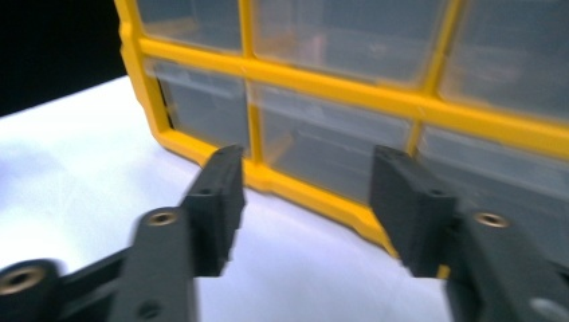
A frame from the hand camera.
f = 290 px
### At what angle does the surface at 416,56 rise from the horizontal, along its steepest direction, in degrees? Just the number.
84

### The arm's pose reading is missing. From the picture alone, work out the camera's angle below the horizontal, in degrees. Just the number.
37

